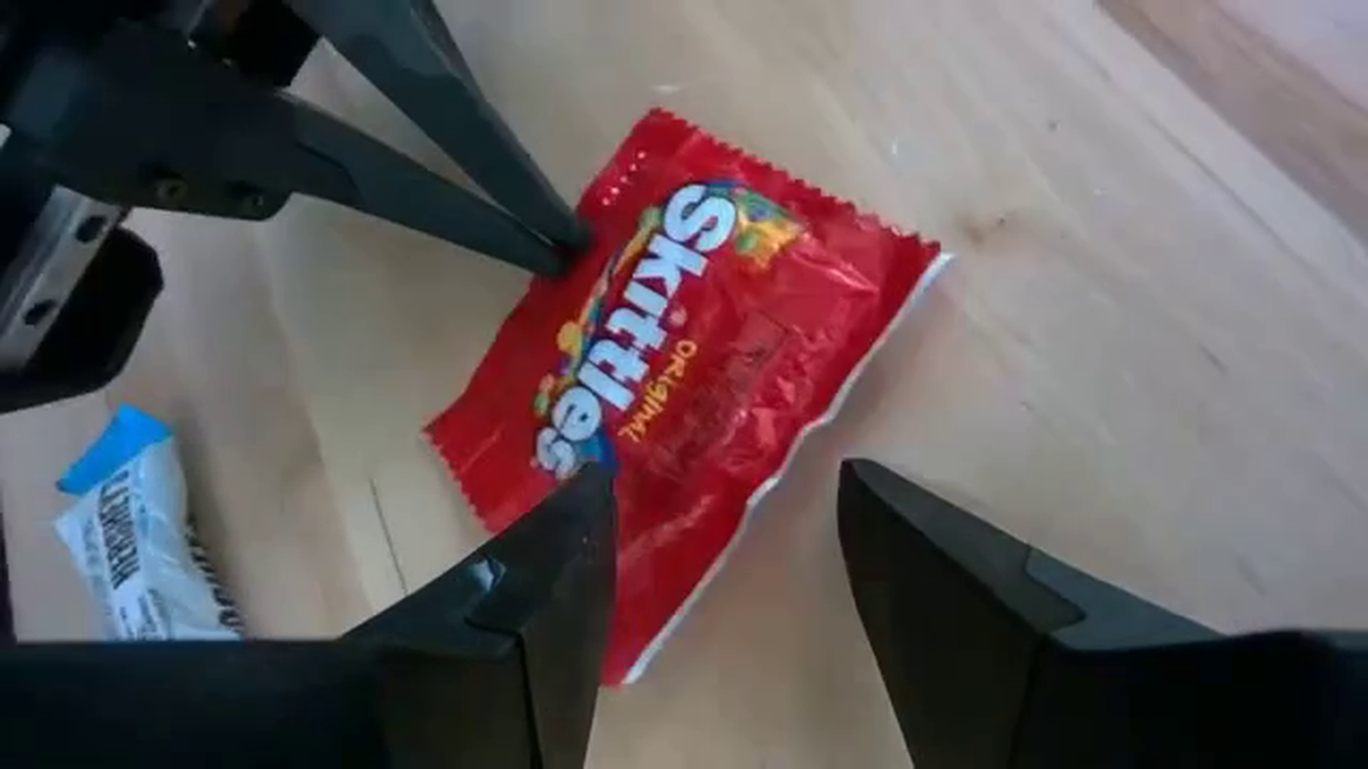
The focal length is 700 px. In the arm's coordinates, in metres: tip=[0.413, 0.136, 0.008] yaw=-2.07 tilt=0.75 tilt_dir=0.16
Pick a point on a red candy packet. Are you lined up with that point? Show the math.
Red candy packet: at (672, 362)
Going straight down, the gripper lands at: (761, 502)
Offset right in the image ~ -0.015 m
Offset up in the image ~ 0.025 m
Image right, in the arm's axes = (cos(yaw), sin(yaw)) = (cos(-2.07), sin(-2.07)) = (-0.479, -0.878)
Image up, in the arm's axes = (-sin(yaw), cos(yaw)) = (0.878, -0.479)
Move = offset right * image right + offset up * image up = -0.015 * (-0.479, -0.878) + 0.025 * (0.878, -0.479) = (0.029, 0.001) m
Target = tip + move = (0.413, 0.136) + (0.029, 0.001) = (0.442, 0.137) m
Length of the move = sqrt(0.029**2 + 0.001**2) = 0.029 m
Lined up (within 0.02 m)? 0.029 >= 0.02, so no
